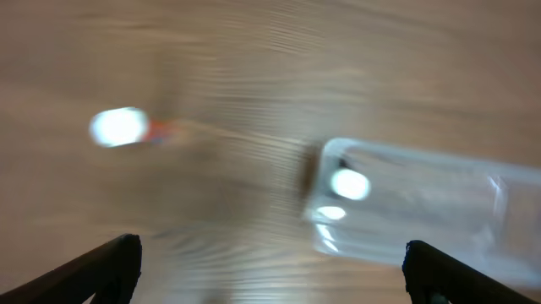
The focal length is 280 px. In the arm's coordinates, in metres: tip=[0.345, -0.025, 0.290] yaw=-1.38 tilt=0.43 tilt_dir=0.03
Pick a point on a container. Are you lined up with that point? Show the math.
Container: at (395, 195)
Spot straight below the gripper: (256, 170)
Offset right in the image ≈ 0.209 m
Offset up in the image ≈ -0.037 m
Image right, in the arm's axes = (cos(yaw), sin(yaw)) = (cos(-1.38), sin(-1.38)) = (0.190, -0.982)
Image up, in the arm's axes = (-sin(yaw), cos(yaw)) = (0.982, 0.190)
Move = offset right · image right + offset up · image up = 0.209 · (0.190, -0.982) + (-0.037) · (0.982, 0.190) = (0.003, -0.212) m
Target = tip + move = (0.345, -0.025) + (0.003, -0.212) = (0.348, -0.237) m
Distance to move = √(0.003² + (-0.212)²) = 0.212 m
Lined up (within 0.02 m)? 0.212 ≥ 0.02, so no
